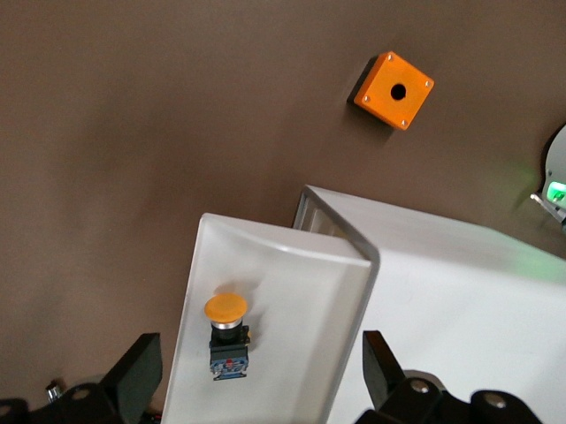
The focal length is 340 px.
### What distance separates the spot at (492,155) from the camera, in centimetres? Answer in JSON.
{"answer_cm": 57.0}

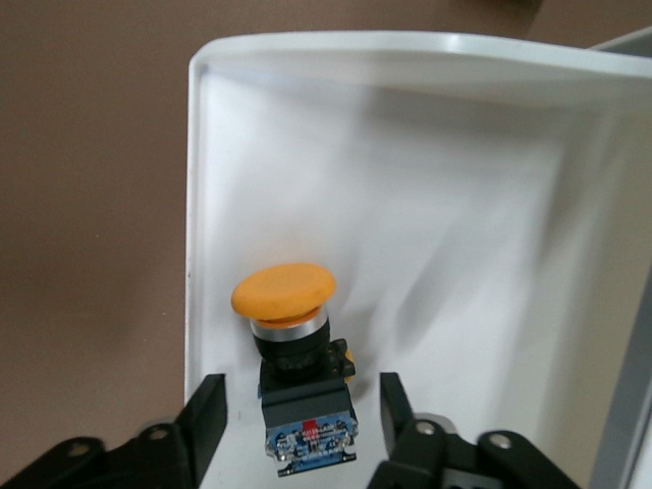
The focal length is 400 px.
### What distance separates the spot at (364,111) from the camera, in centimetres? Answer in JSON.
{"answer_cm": 14.6}

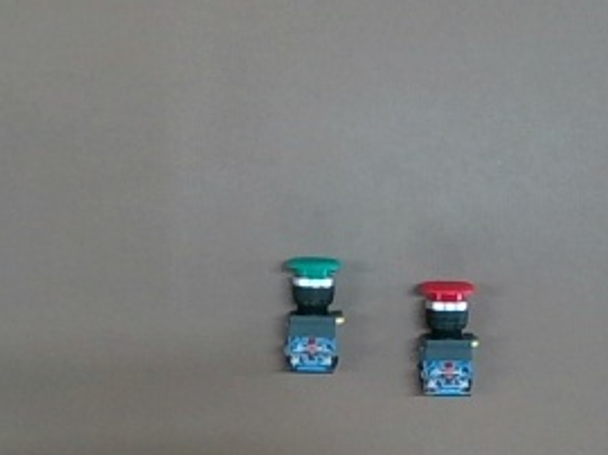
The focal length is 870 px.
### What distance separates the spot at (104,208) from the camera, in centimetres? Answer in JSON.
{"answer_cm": 62.5}

